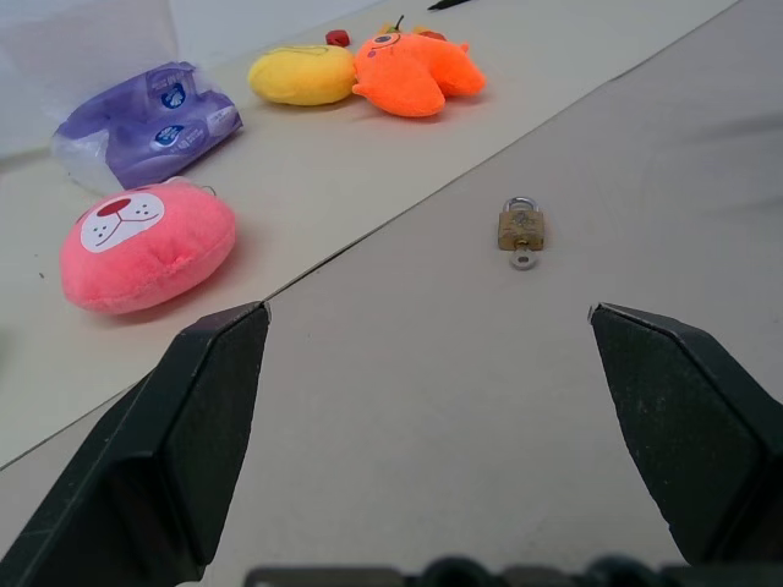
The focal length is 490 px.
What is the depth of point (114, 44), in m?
0.36
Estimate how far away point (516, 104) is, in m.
0.38
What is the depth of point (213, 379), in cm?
7.2
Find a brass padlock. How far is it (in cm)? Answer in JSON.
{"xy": [520, 229], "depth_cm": 25.8}
